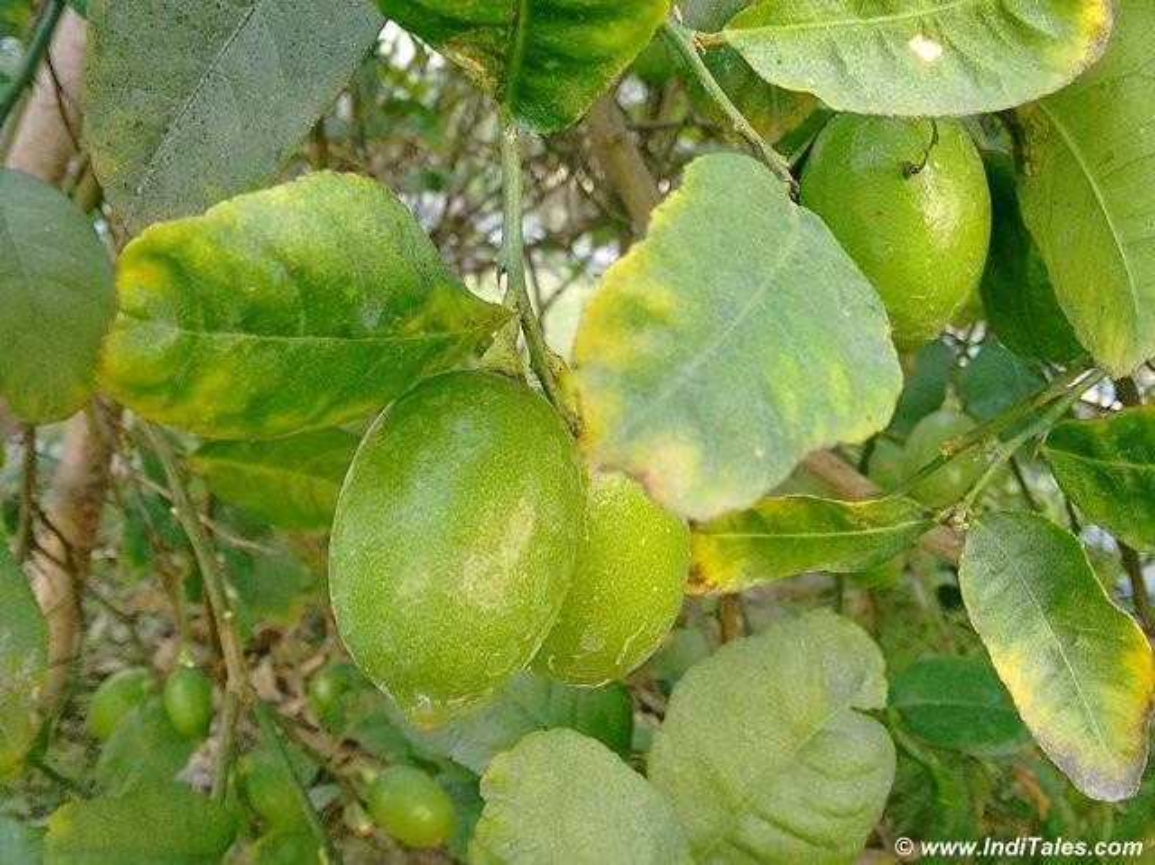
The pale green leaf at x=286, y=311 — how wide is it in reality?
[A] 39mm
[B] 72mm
[A] 39mm
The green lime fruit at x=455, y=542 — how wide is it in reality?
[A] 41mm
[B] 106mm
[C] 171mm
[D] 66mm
[A] 41mm
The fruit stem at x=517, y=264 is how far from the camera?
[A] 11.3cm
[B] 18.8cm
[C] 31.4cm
[C] 31.4cm
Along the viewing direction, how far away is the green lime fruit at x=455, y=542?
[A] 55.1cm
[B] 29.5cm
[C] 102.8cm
[B] 29.5cm
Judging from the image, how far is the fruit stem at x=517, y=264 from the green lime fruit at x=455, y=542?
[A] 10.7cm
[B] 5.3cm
[B] 5.3cm
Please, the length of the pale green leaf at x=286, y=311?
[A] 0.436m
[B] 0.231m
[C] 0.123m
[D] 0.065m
[D] 0.065m
